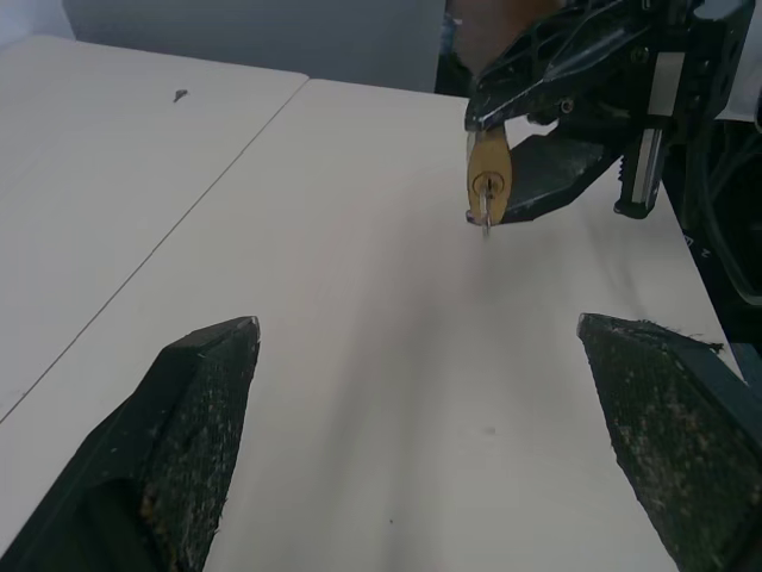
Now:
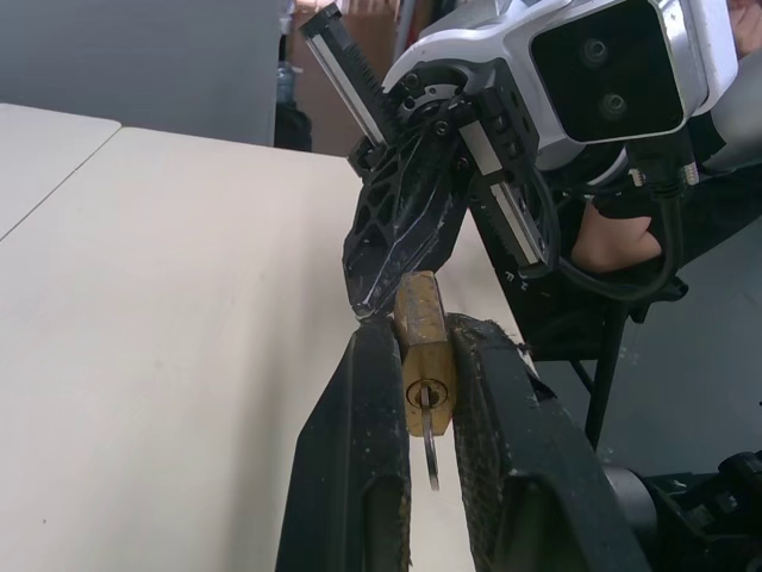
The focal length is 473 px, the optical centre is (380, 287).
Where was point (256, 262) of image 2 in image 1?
[432, 198]
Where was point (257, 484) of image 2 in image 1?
[439, 388]
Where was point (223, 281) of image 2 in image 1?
[402, 214]
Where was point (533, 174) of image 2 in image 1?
moved
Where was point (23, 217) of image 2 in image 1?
[237, 156]
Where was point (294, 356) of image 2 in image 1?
[469, 284]
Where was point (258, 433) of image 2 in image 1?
[438, 345]
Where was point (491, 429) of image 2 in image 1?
on the gripper
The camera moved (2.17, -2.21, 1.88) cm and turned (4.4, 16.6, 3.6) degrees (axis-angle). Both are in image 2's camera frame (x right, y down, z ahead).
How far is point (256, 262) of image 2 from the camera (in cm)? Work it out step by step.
Match in image 1: (432, 198)
Lens distortion: small
Without the rotation = (432, 198) rotated by (-4.4, -16.6, -3.6) degrees = (289, 236)
Parallax in x = 289 − 256 = 33 px
Pixels from centre = 289 − 380 = -91 px
Depth = (focal length × move right − pixels from centre × move ahead) / parallax = (473 × 2.17 − (-91) × 1.88) / 33 = (1026.41 − (-171.08)) / 33 = 1197.49 / 33 = 36.3 cm
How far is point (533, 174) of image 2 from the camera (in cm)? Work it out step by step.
Match in image 1: it moved, so can't triangulate
Estimated depth ≈ 15.5 cm
